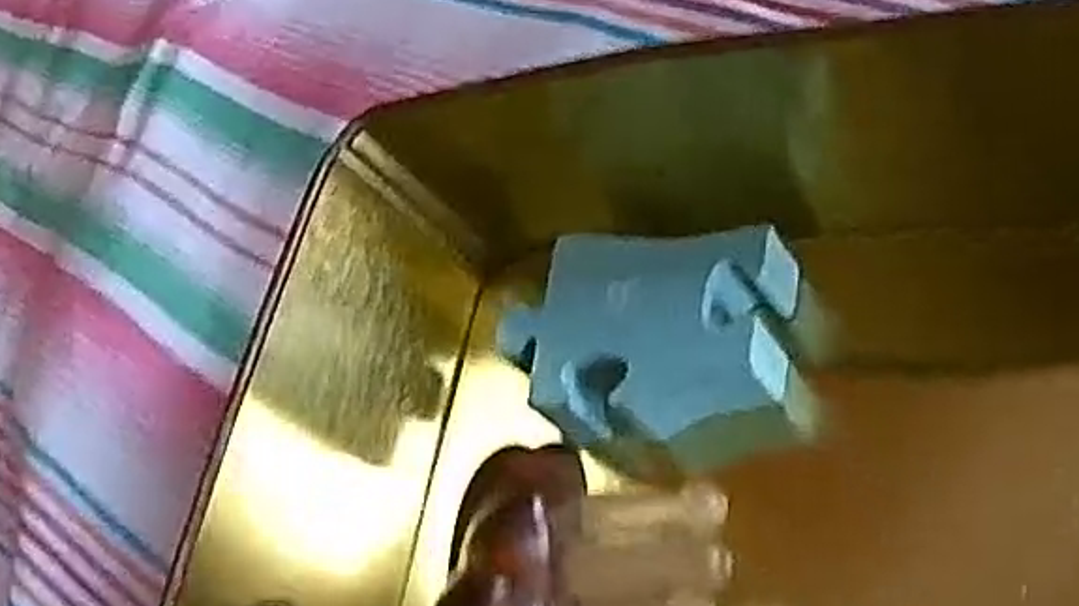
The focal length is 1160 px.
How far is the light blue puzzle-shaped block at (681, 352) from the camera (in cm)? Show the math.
Actual size ≈ 5.3 cm
Edges: (508, 363), (815, 345)
Size in the image = √((815 − 508)² + (363 − 345)²) = 308 px
Distance from the camera = focal length × actual size ÷ size in the image = 1160 × 5.3 ÷ 308 = 20.0 cm
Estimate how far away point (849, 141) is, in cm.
16.8
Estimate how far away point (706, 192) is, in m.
0.188
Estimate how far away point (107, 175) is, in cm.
29.6
